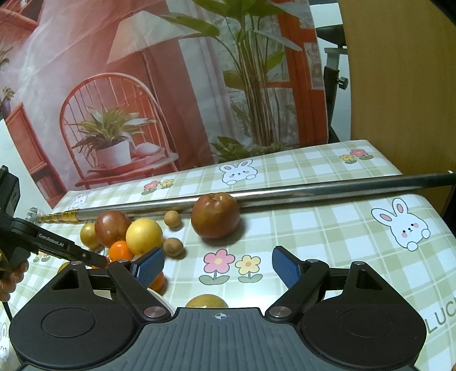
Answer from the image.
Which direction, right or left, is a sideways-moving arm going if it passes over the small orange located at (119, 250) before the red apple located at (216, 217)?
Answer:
right
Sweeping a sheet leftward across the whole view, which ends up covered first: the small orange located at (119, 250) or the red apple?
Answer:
the red apple
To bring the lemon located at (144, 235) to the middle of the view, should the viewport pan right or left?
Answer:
left
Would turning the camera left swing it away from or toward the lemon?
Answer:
toward
